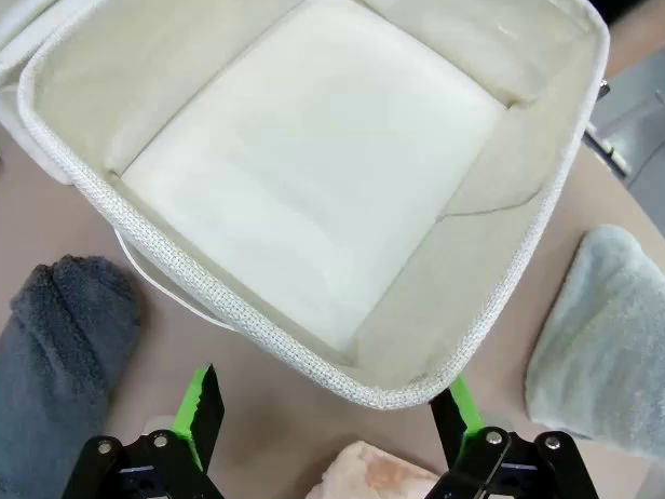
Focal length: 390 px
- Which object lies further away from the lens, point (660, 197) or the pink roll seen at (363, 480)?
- Point (660, 197).
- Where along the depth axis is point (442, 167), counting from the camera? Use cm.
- 28.2 cm.
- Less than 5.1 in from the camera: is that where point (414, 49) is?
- No.
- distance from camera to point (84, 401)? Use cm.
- 16.7 cm.
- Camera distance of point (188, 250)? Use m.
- 0.239 m.
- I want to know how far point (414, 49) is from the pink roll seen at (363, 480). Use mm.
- 340 mm.
